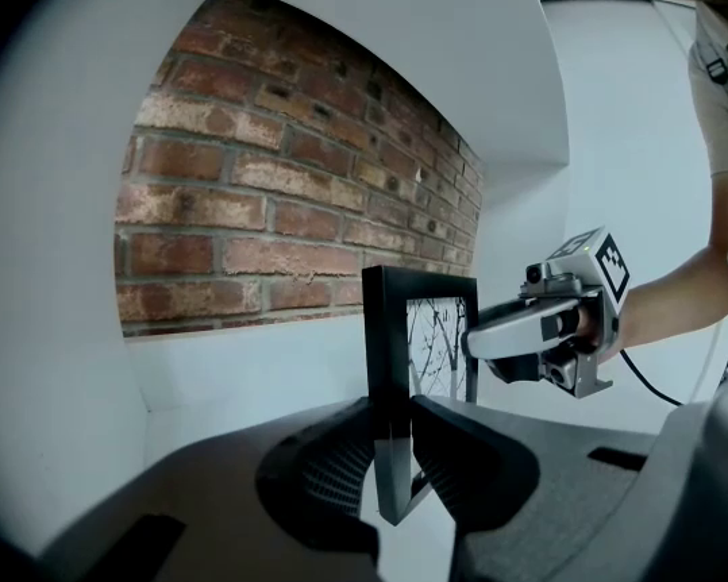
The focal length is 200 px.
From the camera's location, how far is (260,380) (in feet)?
0.769

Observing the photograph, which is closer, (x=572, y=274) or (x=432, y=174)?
(x=572, y=274)

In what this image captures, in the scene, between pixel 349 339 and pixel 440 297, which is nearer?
pixel 440 297

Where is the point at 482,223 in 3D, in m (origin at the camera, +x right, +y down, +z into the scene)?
(0.349, -0.207, 0.531)

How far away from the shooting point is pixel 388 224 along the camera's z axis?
430mm

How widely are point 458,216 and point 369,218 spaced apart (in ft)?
1.273

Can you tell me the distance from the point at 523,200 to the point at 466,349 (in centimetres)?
55.1

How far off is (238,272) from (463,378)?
0.302 meters

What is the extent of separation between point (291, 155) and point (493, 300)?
592mm

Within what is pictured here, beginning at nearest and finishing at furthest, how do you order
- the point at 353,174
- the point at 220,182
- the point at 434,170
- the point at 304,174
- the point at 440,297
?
the point at 440,297 < the point at 220,182 < the point at 304,174 < the point at 353,174 < the point at 434,170

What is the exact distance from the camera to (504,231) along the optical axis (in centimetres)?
48.3

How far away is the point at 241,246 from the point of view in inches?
10.50

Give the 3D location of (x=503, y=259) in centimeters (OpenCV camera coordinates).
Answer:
(38.9, -9.2, 49.3)

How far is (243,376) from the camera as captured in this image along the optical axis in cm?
22.1

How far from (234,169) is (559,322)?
0.403m

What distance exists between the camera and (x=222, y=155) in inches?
8.63

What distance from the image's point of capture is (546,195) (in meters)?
0.384

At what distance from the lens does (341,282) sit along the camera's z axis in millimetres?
388

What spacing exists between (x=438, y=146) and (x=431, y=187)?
0.406 feet

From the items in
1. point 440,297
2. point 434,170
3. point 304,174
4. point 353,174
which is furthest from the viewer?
point 434,170

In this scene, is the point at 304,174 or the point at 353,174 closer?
the point at 304,174

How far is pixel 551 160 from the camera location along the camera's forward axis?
34.4cm

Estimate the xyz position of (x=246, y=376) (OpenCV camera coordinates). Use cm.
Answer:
(-14.4, 10.1, 22.3)
